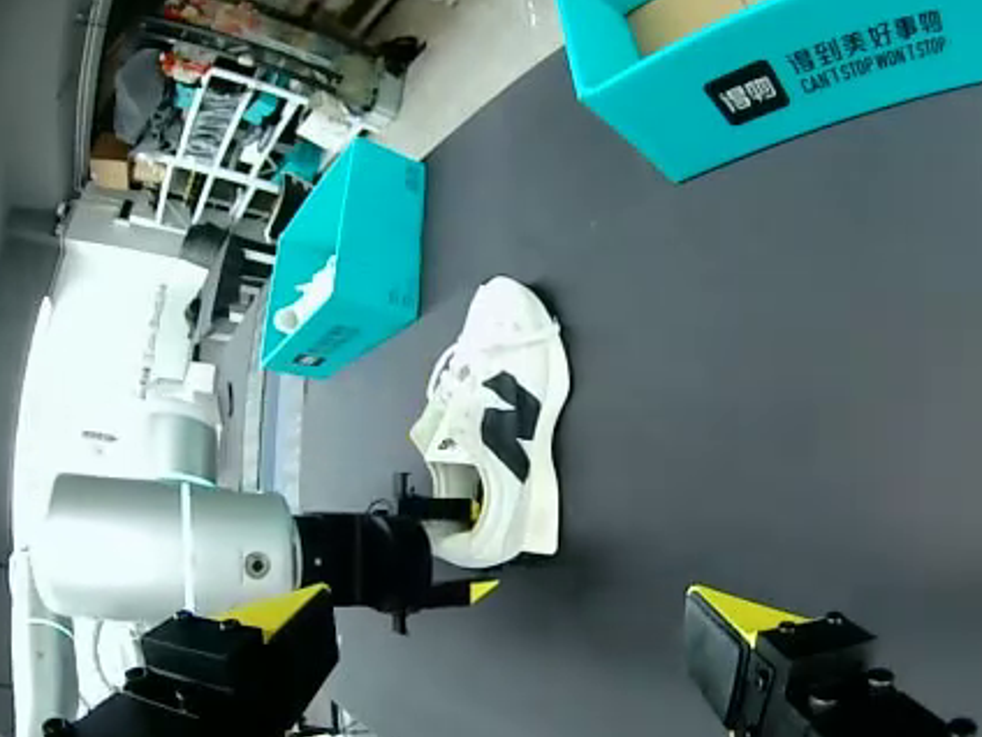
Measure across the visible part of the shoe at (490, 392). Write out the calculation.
Actual span ≈ 28.2 cm
Opposite edges: (479, 565), (498, 276)
Apparent span = sqrt((498 - 479)^2 + (565 - 276)^2) = 290 px
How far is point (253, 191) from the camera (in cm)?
370.9
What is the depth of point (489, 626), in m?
0.505
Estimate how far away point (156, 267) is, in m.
3.691
